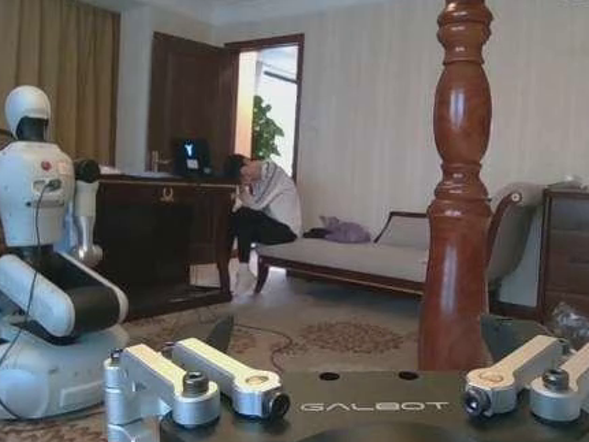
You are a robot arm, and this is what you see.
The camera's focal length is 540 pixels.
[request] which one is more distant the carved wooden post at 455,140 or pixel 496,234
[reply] pixel 496,234
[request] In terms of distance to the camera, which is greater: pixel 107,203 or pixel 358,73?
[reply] pixel 358,73
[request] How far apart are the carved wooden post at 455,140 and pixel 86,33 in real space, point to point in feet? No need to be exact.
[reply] roughly 16 feet
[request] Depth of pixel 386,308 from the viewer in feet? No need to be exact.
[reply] roughly 12 feet
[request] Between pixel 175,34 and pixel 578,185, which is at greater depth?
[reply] pixel 175,34
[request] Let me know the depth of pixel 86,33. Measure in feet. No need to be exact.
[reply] roughly 16 feet
